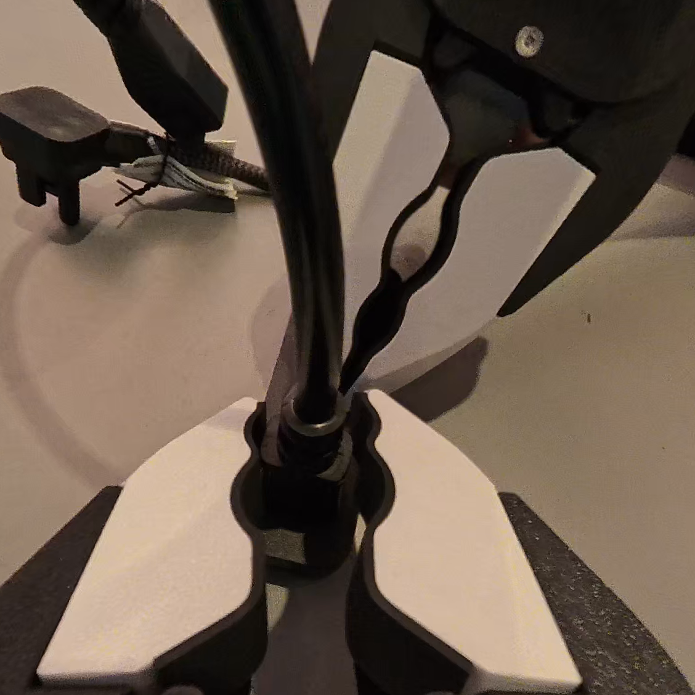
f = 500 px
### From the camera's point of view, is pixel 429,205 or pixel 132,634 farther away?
Pixel 429,205

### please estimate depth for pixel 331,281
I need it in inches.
3.3 in

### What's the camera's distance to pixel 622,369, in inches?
8.6 in

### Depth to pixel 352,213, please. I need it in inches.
5.6 in

